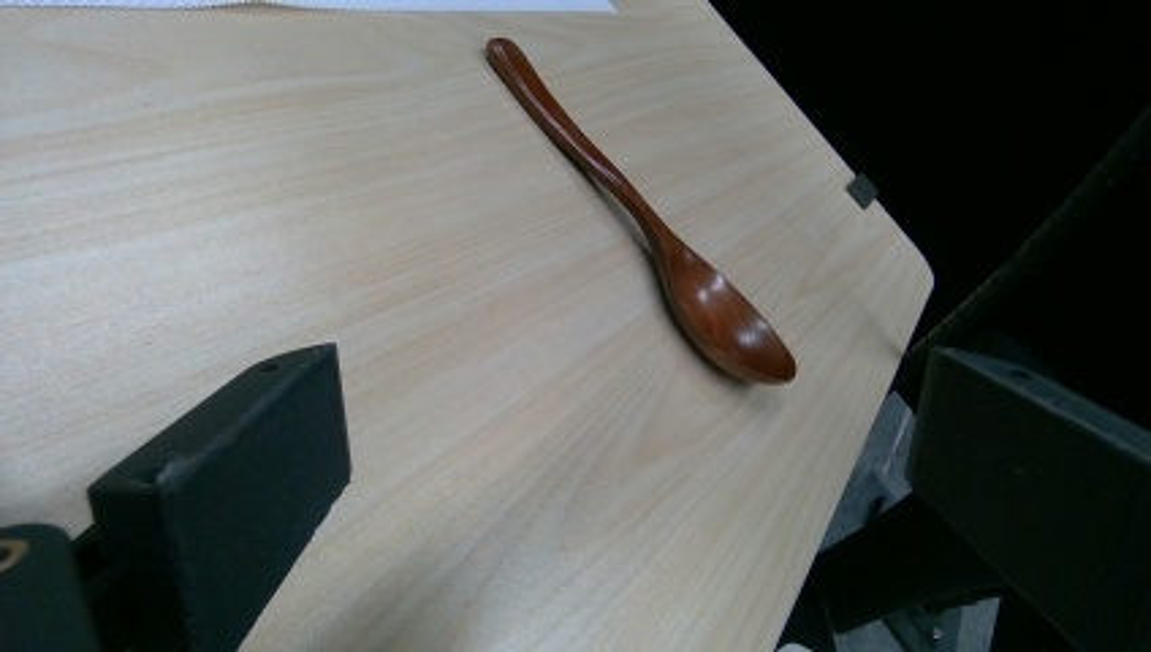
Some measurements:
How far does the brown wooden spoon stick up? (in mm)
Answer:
16 mm
